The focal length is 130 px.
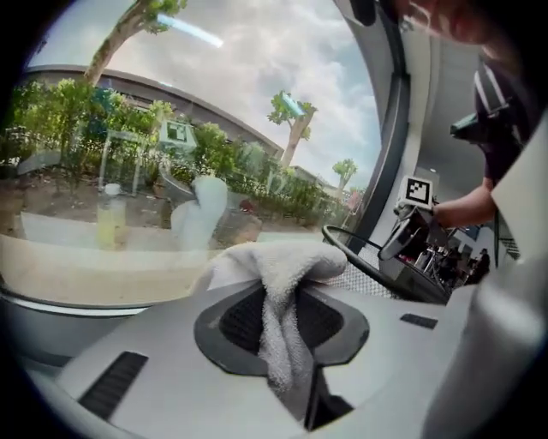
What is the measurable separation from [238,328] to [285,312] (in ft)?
0.129

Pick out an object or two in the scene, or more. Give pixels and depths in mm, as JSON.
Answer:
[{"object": "cloth", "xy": [274, 275], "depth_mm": 89}]

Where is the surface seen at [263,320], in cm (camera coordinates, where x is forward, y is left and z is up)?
(8.6, 1.0, -8.0)

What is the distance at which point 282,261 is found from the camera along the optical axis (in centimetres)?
9.4

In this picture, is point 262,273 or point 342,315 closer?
point 342,315

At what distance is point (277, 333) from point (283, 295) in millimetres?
34

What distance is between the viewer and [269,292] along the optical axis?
0.085 meters

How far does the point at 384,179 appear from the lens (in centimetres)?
91.6

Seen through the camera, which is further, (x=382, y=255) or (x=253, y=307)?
(x=382, y=255)

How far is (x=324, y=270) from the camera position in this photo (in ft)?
0.310

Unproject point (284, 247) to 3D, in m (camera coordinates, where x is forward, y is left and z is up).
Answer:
(0.098, -0.007, -0.022)

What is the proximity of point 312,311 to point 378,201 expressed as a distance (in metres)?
1.241

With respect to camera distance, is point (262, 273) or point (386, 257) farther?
point (386, 257)

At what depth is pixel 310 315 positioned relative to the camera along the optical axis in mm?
74

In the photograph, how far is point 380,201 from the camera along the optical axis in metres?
0.957

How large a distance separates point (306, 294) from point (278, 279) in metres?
0.022

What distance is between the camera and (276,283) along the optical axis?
3.40 inches

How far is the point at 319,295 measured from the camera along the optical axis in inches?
2.85
